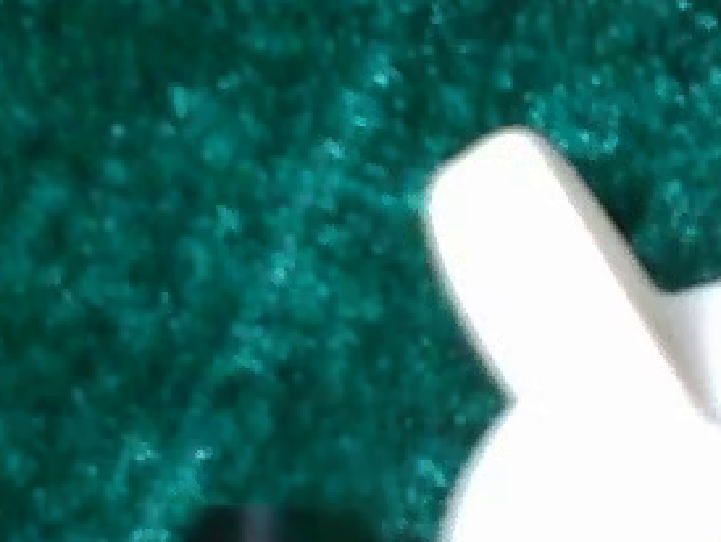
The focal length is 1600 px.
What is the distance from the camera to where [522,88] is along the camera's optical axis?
12.4 cm

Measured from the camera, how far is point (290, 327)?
0.128 m

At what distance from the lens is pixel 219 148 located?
0.124 m

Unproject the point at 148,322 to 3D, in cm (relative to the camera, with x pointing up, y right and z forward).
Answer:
(-0.4, -1.7, 12.8)

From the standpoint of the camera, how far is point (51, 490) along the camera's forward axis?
0.132m

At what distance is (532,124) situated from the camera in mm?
125

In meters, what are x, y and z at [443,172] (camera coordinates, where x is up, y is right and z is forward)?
(0.008, 0.007, 0.126)

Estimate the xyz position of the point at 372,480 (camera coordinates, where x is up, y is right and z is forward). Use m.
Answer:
(-0.017, 0.001, 0.132)

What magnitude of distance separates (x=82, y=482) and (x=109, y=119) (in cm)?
3.0

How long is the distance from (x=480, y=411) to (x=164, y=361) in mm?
26

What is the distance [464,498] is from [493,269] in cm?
1.9

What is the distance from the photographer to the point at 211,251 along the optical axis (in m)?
0.127

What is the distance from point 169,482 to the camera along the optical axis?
0.132 meters

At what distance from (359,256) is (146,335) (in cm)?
1.8

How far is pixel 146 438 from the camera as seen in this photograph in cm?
13.1

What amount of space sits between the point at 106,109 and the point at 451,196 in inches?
1.09

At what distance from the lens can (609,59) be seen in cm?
12.3
